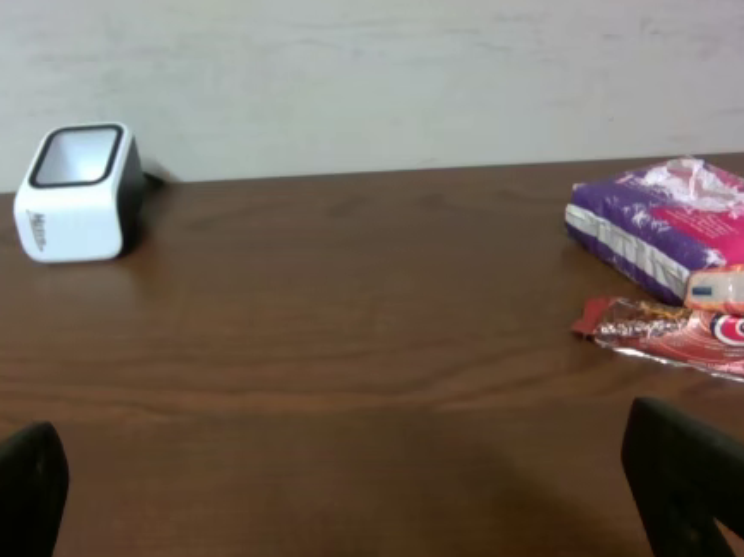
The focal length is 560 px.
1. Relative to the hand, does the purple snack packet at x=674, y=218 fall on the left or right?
right
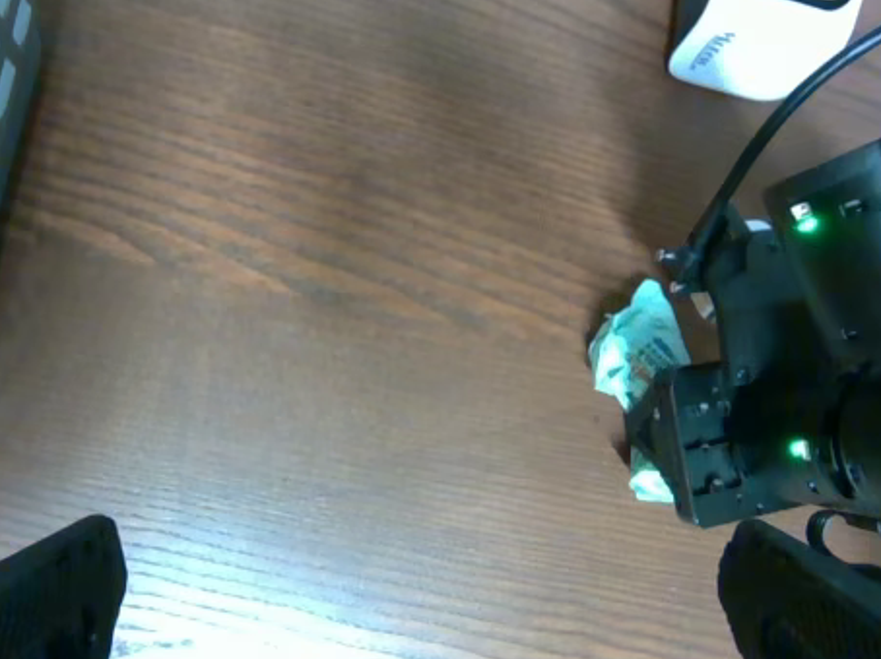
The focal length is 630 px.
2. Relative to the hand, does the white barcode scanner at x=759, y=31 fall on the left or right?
right
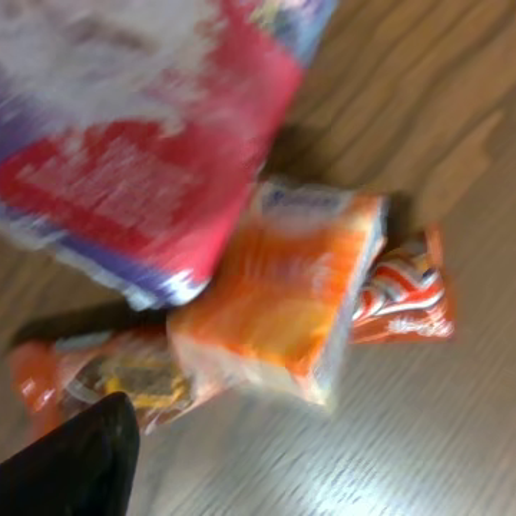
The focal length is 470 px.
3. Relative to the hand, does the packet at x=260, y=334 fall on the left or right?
left
